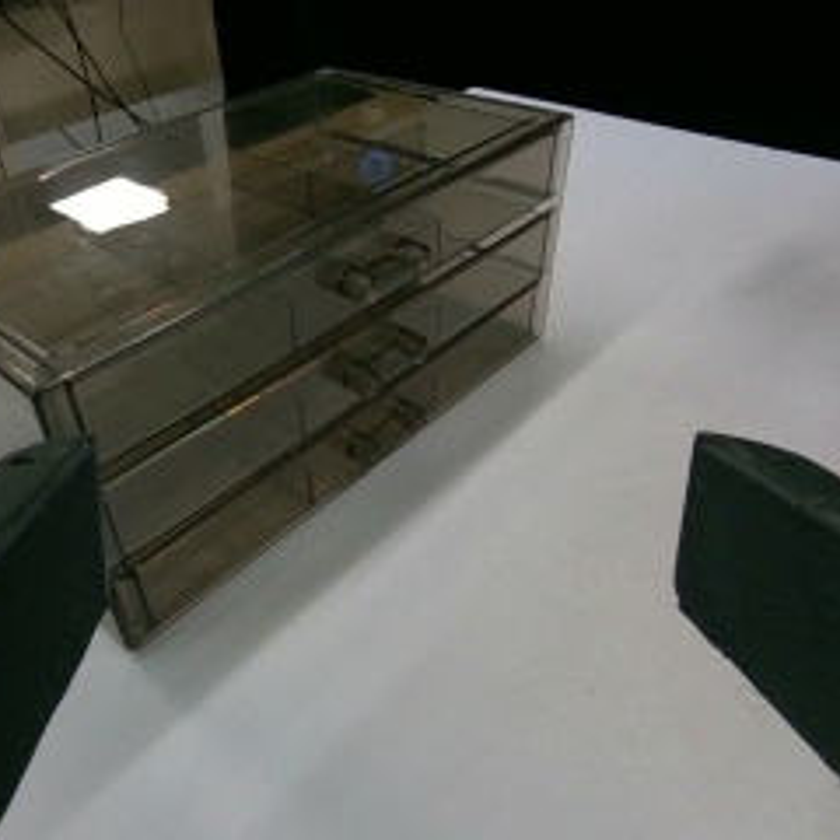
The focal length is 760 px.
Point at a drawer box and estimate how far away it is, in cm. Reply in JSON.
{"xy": [243, 334], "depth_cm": 21.9}
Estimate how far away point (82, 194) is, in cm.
28.7
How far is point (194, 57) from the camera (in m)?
1.675
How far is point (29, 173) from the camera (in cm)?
28.8
